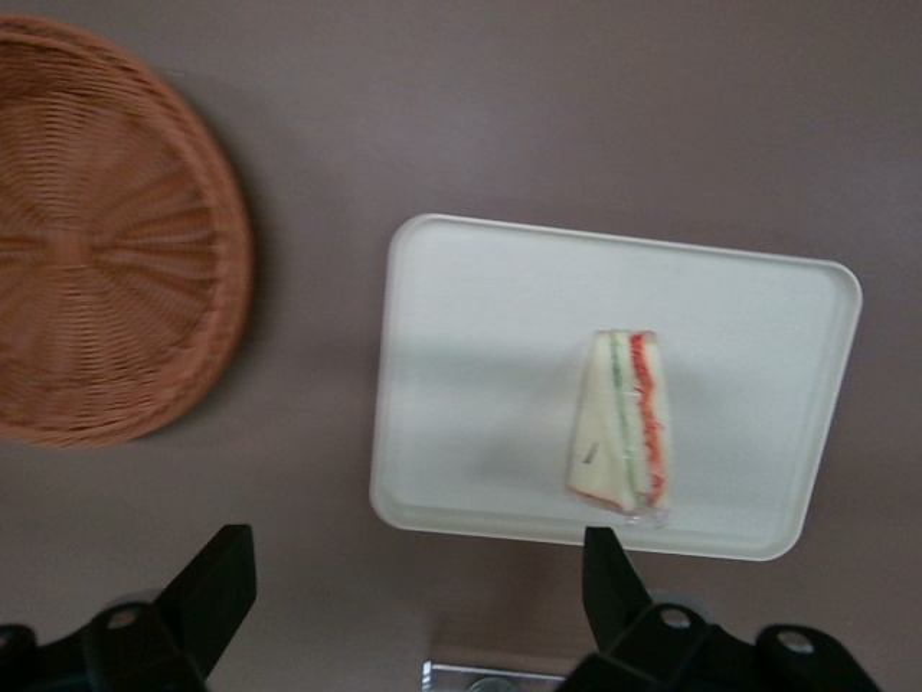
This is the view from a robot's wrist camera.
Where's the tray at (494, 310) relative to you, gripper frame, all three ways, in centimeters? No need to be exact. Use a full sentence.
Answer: Measured from the fingertips in the gripper frame, the tray at (494, 310) lies 4cm right, 4cm up and 29cm forward.
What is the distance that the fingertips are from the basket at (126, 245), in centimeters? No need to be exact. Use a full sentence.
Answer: Measured from the fingertips, the basket is 38cm away.
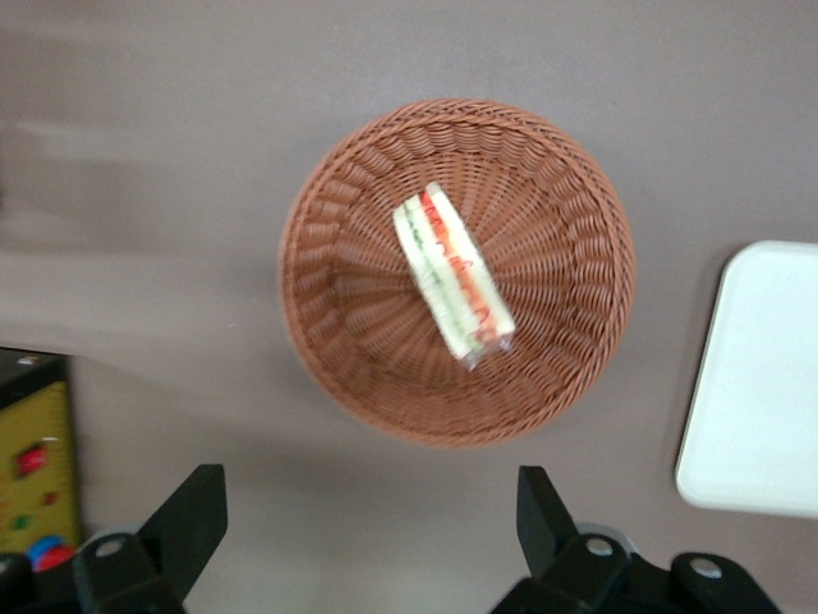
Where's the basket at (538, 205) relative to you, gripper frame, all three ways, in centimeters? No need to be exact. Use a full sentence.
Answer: Measured from the fingertips in the gripper frame, the basket lies 12cm right, 10cm up and 29cm forward.
